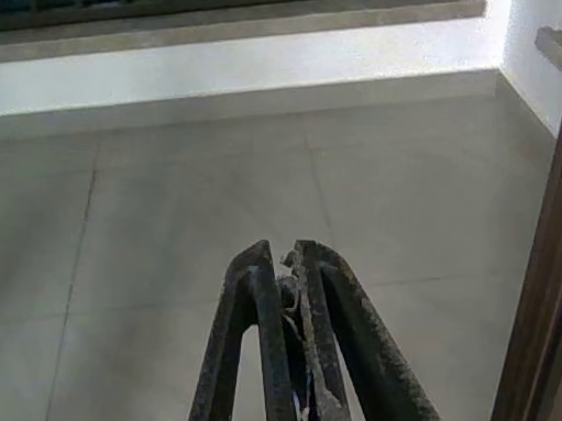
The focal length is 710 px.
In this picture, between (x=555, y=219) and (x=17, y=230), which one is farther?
(x=17, y=230)

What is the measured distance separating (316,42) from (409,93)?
325 millimetres

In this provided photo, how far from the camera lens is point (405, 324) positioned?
1.514 meters

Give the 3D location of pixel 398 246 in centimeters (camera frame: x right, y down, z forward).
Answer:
(27.5, 9.0, 171.5)

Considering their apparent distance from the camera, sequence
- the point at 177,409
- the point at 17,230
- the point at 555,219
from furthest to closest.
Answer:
the point at 17,230 → the point at 177,409 → the point at 555,219

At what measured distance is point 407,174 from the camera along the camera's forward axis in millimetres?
1934

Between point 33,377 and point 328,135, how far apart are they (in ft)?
3.555

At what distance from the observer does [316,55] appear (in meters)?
2.263

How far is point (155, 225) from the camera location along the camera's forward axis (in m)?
1.799

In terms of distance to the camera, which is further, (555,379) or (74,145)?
(74,145)

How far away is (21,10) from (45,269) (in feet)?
3.340

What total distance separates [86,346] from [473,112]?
1309mm

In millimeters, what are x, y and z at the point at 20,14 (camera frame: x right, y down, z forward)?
(-830, -616, 2267)

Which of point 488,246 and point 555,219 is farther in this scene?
point 488,246

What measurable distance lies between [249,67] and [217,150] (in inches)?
14.00

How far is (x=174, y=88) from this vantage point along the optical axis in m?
2.272

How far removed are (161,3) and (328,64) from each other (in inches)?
22.00

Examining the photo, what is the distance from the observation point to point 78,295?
62.90 inches

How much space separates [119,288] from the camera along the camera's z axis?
5.282 feet

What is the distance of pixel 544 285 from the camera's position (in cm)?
68.1

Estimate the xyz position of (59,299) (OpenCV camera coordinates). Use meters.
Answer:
(-0.508, 0.204, 1.585)

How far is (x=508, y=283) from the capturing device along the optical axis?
161.1 cm

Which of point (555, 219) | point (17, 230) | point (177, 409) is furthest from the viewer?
point (17, 230)
